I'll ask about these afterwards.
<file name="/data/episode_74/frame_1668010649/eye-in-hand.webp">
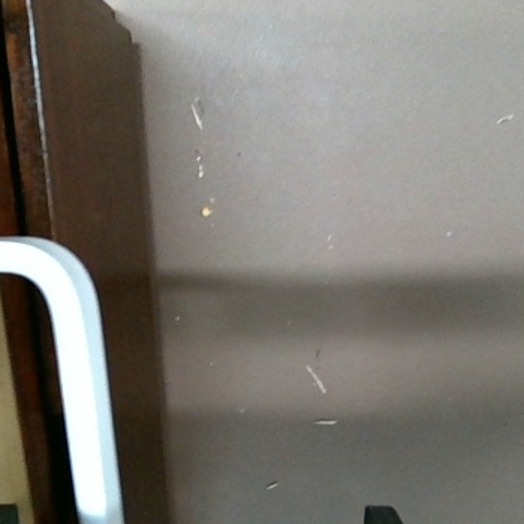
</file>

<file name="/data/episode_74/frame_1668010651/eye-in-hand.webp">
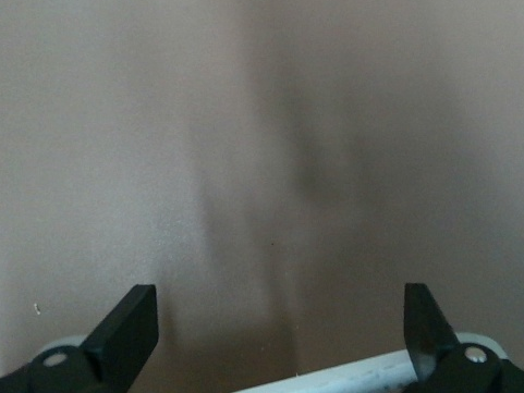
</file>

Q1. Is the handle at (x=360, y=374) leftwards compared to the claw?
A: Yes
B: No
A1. B

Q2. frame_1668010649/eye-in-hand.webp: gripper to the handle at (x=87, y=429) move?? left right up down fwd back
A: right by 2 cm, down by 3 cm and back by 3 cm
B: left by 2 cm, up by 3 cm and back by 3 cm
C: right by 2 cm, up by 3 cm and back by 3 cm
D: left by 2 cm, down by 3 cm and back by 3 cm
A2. B

